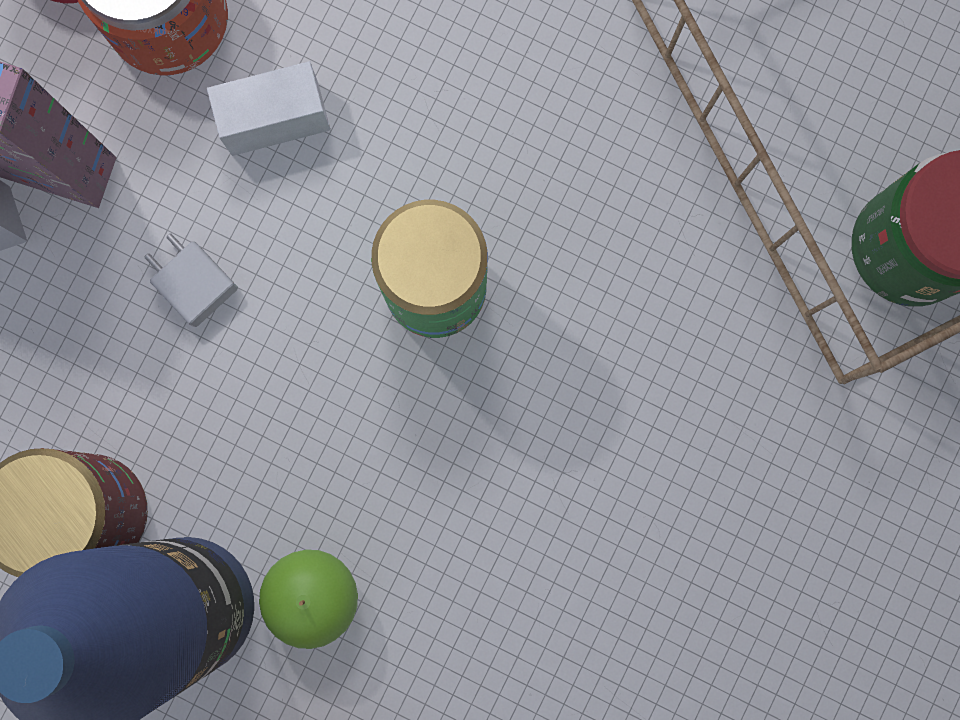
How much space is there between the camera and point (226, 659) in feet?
2.755

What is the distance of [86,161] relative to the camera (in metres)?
0.853

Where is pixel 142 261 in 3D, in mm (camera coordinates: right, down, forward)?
(-220, -64, 900)

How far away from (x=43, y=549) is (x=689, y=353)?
1.358 ft

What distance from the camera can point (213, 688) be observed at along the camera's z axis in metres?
0.873

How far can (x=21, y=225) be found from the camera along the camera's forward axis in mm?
899

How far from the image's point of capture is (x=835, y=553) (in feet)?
2.895

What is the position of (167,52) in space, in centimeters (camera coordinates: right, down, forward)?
(-19.5, -19.2, 86.4)

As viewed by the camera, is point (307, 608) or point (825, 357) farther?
point (825, 357)

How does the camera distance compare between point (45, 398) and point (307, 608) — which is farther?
point (45, 398)

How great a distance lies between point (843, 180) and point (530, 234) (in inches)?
8.21

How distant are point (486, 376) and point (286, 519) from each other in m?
0.157

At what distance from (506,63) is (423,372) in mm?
212

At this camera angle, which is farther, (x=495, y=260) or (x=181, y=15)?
(x=495, y=260)

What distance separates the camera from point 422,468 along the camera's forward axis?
2.910ft

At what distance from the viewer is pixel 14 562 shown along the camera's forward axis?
771 millimetres

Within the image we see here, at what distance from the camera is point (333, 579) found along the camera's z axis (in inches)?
32.76
